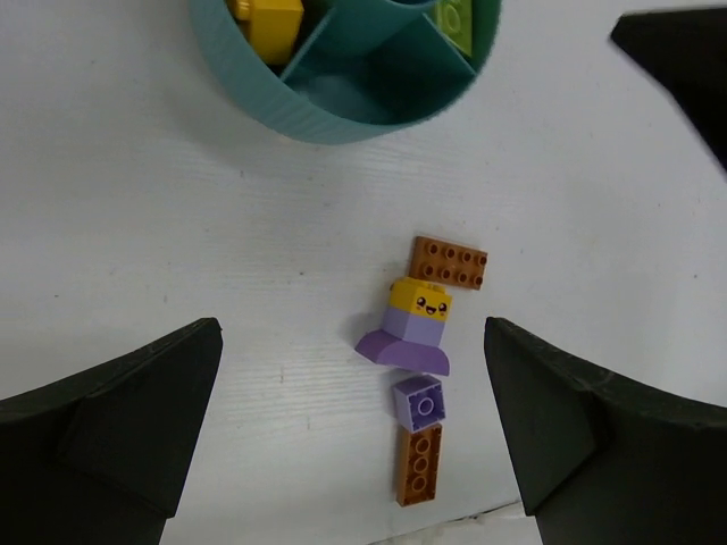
Operator: If this photo were turned upside down, which would then appear higher in it: the yellow face brick at pixel column 420, row 298 or the pale purple lego at pixel column 417, row 396?
Robot: The pale purple lego
Operator: If the camera were rotated 180 degrees about its viewing axis, would the pale purple lego at pixel column 417, row 396 appear to the right of the gripper?
Robot: No
